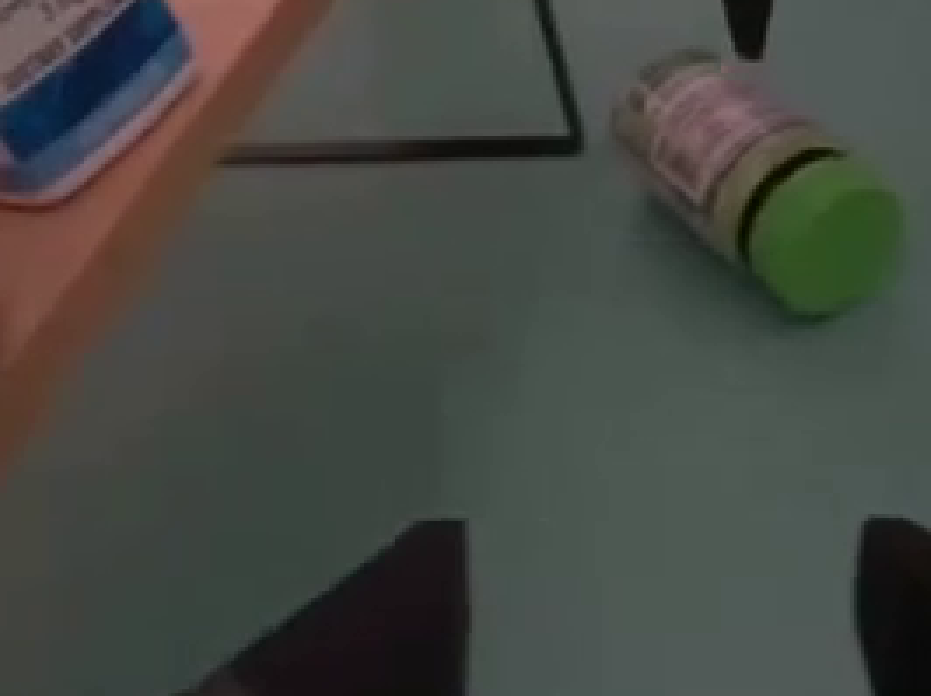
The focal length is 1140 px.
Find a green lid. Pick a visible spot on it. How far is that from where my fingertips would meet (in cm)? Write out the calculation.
Where the fingertips would meet: pixel (668, 575), depth: about 11.0 cm
Green lid: pixel (827, 222), depth: about 32.9 cm
Ahead = object depth - fingertip depth = 32.9 - 11.0 = 21.9 cm
Right of the fingertips: about 6.7 cm
Down from the fingertips: about -6.4 cm
Distance = sqrt(ahead^2 + right^2 + down^2) = sqrt(21.9^2 + 6.7^2 + (-6.4)^2) = 23.8 cm
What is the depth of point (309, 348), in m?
0.398
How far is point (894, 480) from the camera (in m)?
0.306
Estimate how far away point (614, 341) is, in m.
0.365
